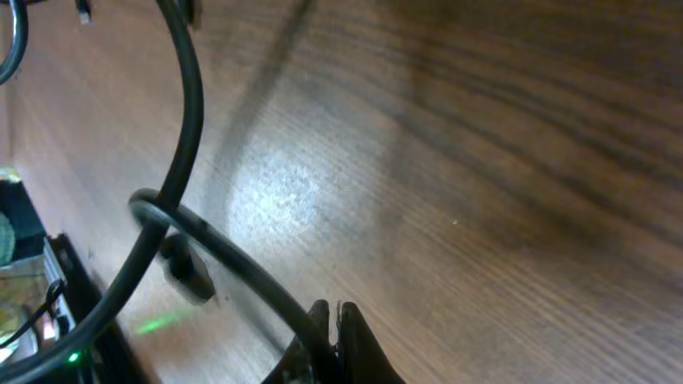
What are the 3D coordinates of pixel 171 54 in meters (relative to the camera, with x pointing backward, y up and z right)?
(-0.227, 0.090, -0.110)

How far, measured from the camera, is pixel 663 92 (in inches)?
3.17

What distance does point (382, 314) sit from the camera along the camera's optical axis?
13.9 centimetres

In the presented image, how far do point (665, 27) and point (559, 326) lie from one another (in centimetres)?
8.0

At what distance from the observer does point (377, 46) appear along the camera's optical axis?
0.421 feet

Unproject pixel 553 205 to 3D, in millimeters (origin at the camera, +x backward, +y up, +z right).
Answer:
(-97, -4, 61)

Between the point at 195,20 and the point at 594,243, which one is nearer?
the point at 594,243

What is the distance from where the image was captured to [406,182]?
0.126 metres

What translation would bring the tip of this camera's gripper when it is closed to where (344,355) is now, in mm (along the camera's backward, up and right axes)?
(26, 2, 1)

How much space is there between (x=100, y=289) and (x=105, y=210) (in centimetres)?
10.3

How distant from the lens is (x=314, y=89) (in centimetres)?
15.0

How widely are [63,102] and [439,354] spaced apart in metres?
0.484

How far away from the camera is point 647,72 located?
8.2 cm

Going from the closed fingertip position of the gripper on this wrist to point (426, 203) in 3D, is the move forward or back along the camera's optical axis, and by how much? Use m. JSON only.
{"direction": "forward", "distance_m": 0.027}

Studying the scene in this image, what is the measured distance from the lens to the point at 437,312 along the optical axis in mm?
124

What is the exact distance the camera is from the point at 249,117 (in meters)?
0.181

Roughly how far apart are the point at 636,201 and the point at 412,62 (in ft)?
0.250

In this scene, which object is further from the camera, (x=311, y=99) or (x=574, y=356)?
(x=311, y=99)

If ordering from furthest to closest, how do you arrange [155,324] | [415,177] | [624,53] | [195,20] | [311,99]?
[155,324] → [195,20] → [311,99] → [415,177] → [624,53]

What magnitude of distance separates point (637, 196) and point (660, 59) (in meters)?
0.033

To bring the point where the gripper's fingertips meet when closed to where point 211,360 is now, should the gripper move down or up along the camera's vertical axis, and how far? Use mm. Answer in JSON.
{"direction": "down", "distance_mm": 80}

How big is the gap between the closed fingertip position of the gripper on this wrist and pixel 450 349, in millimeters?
52

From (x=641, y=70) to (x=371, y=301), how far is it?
4.41 inches

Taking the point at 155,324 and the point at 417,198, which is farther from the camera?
the point at 155,324

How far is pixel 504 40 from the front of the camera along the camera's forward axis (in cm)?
10.1

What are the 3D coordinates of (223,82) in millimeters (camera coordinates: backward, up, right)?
(-193, 61, -64)

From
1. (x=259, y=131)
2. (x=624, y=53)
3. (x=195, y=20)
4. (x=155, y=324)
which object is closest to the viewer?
(x=624, y=53)
